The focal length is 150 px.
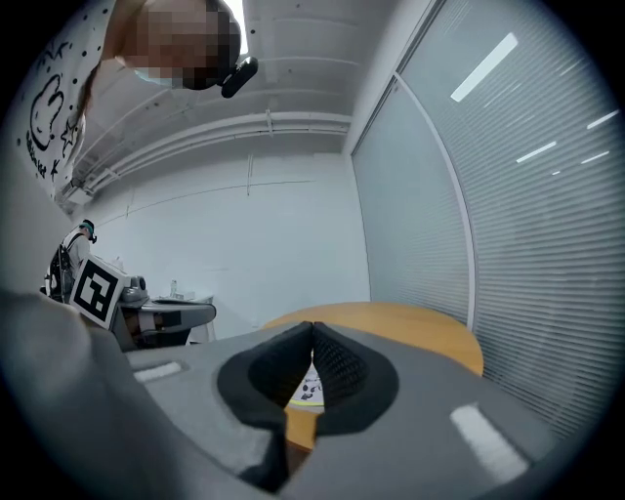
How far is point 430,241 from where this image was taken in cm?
77.3

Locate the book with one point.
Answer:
(307, 389)

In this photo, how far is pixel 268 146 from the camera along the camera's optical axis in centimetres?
197.7

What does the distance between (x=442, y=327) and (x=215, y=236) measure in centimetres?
233.0

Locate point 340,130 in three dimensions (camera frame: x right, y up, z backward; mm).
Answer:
(367, 1662, -1700)

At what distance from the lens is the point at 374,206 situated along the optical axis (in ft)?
4.561

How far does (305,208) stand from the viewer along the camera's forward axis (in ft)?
6.290

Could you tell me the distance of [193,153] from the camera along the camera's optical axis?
1.822 meters

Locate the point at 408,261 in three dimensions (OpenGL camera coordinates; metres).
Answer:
(0.700, -0.082, -0.980)

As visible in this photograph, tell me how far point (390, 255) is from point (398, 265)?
0.139m

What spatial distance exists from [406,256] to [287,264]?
4.324 ft

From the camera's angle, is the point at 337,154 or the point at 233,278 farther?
the point at 337,154

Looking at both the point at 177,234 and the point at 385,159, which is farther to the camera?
the point at 177,234

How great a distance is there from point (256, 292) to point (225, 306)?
0.478m

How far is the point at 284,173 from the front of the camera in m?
1.952

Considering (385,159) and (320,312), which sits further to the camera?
(385,159)

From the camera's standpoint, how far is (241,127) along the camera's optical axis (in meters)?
1.467

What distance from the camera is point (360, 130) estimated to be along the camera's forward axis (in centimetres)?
137.1
